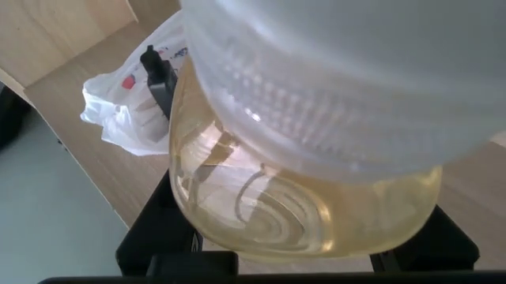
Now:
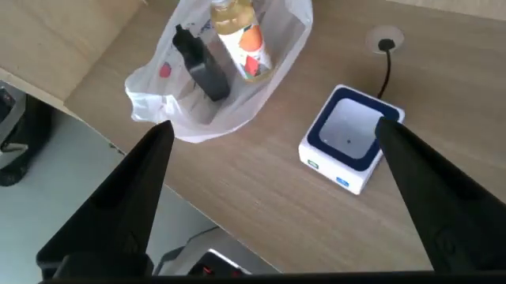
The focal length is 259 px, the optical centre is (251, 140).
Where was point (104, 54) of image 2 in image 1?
[82, 54]
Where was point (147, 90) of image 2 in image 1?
[105, 96]
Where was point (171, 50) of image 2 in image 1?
[139, 65]
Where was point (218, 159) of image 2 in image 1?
[157, 175]
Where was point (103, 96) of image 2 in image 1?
[66, 92]
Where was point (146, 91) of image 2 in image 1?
[104, 96]
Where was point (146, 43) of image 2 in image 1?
[125, 55]
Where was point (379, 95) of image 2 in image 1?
hidden
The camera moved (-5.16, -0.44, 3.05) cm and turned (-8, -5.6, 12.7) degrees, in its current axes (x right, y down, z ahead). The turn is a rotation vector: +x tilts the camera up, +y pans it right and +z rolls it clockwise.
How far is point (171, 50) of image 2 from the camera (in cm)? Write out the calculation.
Same point in image 1: (139, 65)
Lens distortion: small
Corrected for the turn = (139, 65) rotated by (8, 5.6, -12.7) degrees = (146, 53)
Disparity in x = 146 - 171 = -25 px
Pixels from centre = 146 - 251 = -105 px
Depth = (focal length · move right - pixels from centre · move ahead) / disparity = (259 · (-5.16) - (-105) · 3.05) / (-25) = (-1336.44 - (-320.25)) / (-25) = -1016.19 / (-25) = 40.6 cm
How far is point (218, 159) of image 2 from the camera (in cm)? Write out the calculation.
Same point in image 1: (157, 175)
Lens distortion: small
Corrected for the turn = (157, 175) rotated by (8, 5.6, -12.7) degrees = (191, 155)
Disparity in x = 191 - 218 = -27 px
Pixels from centre = 191 - 251 = -60 px
Depth = (focal length · move right - pixels from centre · move ahead) / disparity = (259 · (-5.16) - (-60) · 3.05) / (-27) = (-1336.44 - (-183)) / (-27) = -1153.44 / (-27) = 42.7 cm
